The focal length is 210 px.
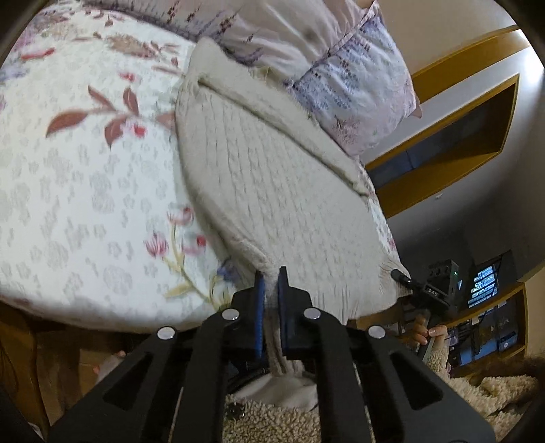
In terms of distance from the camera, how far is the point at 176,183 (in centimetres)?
14.0

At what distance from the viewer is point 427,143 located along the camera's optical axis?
4.467 feet

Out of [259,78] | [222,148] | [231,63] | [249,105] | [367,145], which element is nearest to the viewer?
[222,148]

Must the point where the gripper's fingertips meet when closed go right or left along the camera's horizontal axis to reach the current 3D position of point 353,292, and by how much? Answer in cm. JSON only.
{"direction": "right", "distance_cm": 10.5}

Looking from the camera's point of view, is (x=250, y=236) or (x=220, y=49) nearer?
(x=250, y=236)

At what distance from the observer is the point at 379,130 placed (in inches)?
23.59

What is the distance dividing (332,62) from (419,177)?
5.481 ft

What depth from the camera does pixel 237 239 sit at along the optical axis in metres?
0.138

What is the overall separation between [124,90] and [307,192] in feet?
0.794

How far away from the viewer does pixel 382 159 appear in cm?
95.9

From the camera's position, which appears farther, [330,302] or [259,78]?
[259,78]

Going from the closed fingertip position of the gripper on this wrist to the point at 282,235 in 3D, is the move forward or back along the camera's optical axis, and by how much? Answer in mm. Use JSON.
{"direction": "forward", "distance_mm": 58}

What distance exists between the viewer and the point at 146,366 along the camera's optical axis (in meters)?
0.049

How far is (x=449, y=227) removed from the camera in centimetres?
236.6

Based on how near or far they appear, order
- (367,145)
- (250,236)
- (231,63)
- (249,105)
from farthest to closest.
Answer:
(367,145) > (231,63) > (249,105) > (250,236)

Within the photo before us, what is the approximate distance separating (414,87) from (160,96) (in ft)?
2.819

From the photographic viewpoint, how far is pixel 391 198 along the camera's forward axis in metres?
1.759

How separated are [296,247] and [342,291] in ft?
0.278

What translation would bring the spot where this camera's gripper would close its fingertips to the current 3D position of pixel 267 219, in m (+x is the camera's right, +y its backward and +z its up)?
(-0.003, -0.053, 0.038)

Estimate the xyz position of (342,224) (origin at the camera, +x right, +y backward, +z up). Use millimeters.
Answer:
(110, -310, -2)

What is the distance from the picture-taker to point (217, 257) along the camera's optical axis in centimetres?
13.9

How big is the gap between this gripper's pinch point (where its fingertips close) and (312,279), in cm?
7.6

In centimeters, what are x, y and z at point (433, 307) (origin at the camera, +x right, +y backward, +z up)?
(31.8, -29.5, -16.5)

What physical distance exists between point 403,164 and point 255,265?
1.982 m

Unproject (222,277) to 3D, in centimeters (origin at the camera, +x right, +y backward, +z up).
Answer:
(-3.2, -13.5, -3.7)

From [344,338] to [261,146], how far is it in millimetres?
219

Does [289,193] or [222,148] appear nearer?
[222,148]
